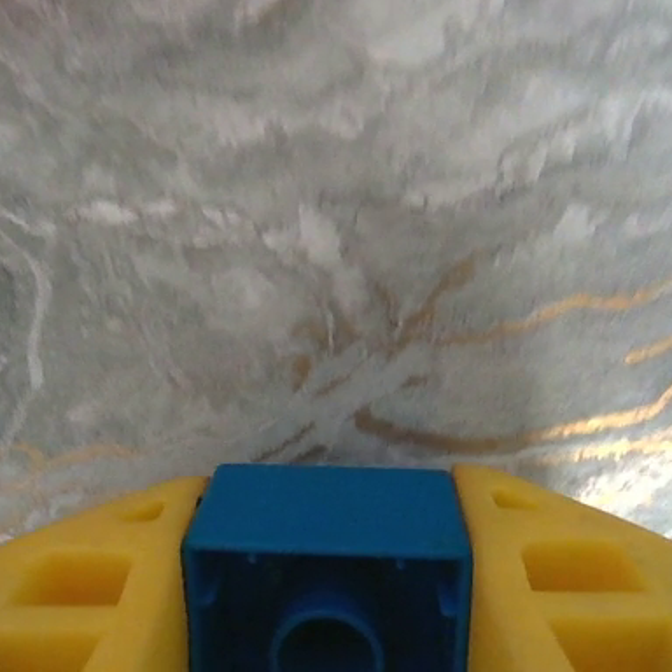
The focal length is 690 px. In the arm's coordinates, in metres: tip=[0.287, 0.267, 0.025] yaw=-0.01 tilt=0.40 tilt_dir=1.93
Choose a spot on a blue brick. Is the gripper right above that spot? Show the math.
Blue brick: at (328, 566)
Going straight down, the gripper lands at: (325, 511)
Offset right in the picture ~ 0.003 m
Offset up in the picture ~ 0.003 m
Picture right, in the arm's axes = (cos(yaw), sin(yaw)) = (cos(-0.01), sin(-0.01)) = (1.000, -0.010)
Picture up, in the arm's axes = (-sin(yaw), cos(yaw)) = (0.010, 1.000)
Move = offset right * picture right + offset up * picture up = 0.003 * (1.000, -0.010) + 0.003 * (0.010, 1.000) = (0.003, 0.003) m
New position = tip + move = (0.287, 0.267) + (0.003, 0.003) = (0.290, 0.270) m
Length of the move = sqrt(0.003**2 + 0.003**2) = 0.004 m
Lined up (within 0.02 m)? 0.004 < 0.02, so yes
